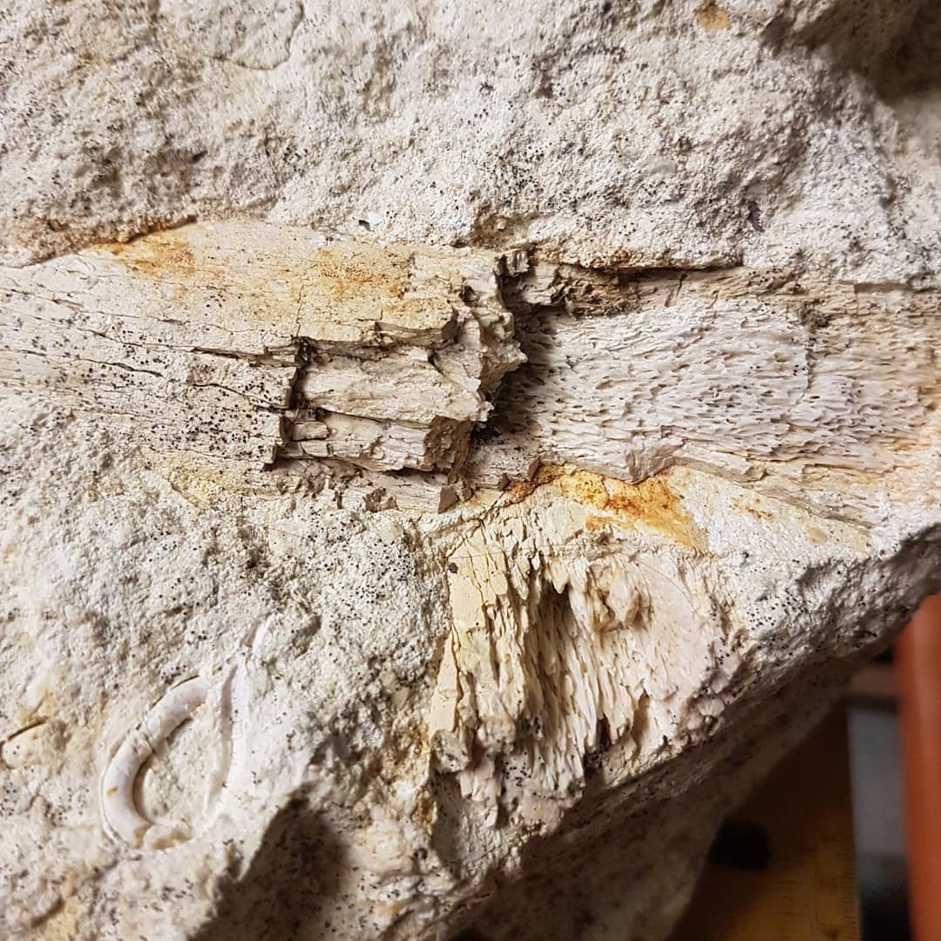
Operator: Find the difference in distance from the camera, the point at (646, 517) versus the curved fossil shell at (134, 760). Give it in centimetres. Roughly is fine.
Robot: 3 centimetres.
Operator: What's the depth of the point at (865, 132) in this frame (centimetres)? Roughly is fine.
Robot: 17 centimetres.
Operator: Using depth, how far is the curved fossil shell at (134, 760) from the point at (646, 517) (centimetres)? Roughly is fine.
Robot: 9 centimetres.
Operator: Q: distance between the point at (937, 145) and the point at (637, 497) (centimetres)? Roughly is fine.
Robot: 8 centimetres.
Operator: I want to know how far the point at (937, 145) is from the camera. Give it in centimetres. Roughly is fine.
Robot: 18 centimetres.
